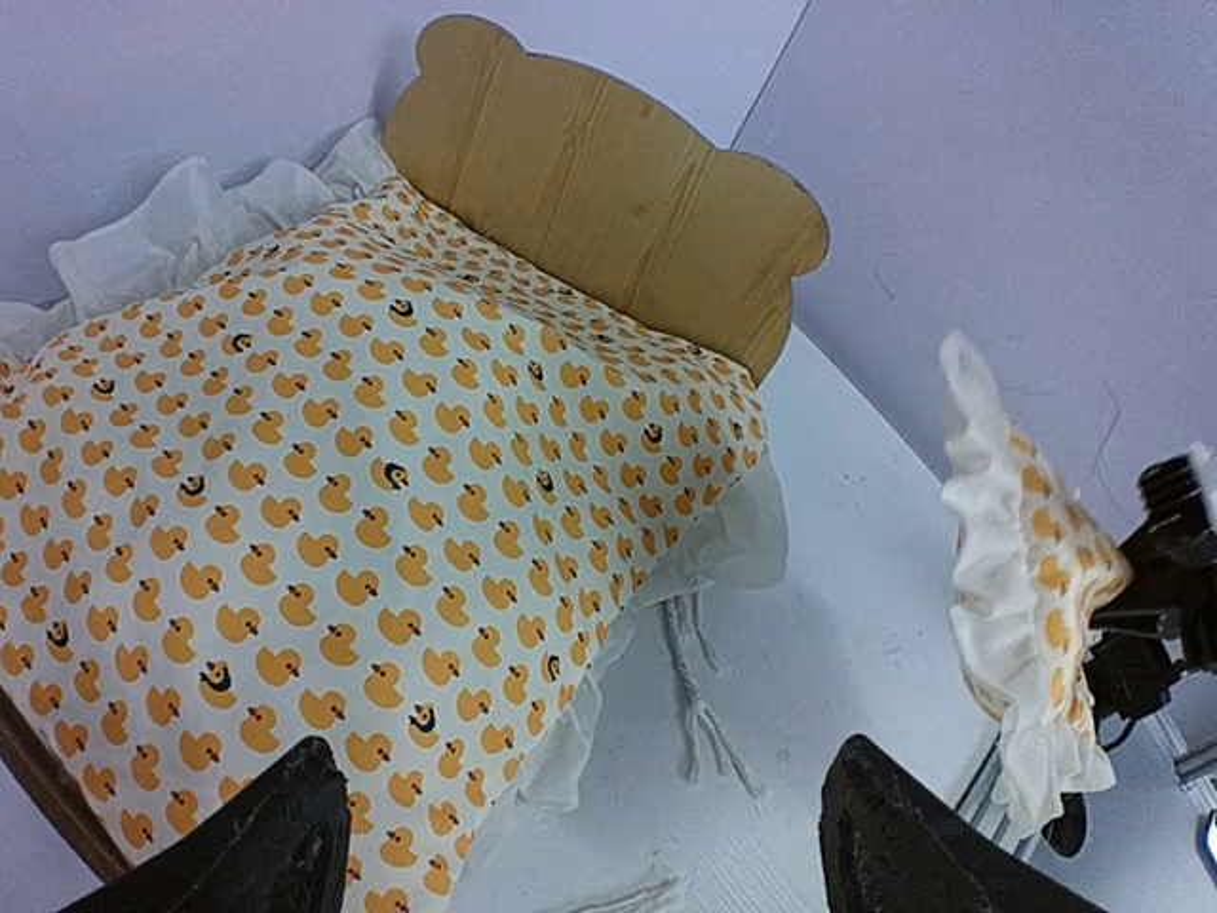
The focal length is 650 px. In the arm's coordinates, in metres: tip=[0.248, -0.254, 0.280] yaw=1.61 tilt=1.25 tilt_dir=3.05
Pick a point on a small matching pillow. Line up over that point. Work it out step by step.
Small matching pillow: at (1037, 565)
Spot straight below the gripper: (434, 875)
Gap right in the image ≈ 0.154 m
Gap up in the image ≈ 0.068 m
Image right, in the arm's axes = (cos(yaw), sin(yaw)) = (cos(1.61), sin(1.61)) = (-0.039, 0.999)
Image up, in the arm's axes = (-sin(yaw), cos(yaw)) = (-0.999, -0.039)
Move = gap right · image right + gap up · image up = 0.154 · (-0.039, 0.999) + 0.068 · (-0.999, -0.039) = (-0.074, 0.151) m
Goal = tip + move = (0.248, -0.254) + (-0.074, 0.151) = (0.174, -0.103) m
Length of the move = √((-0.074)² + 0.151²) = 0.168 m
Lined up to begin with (within 0.02 m)? 0.168 ≥ 0.02, so no
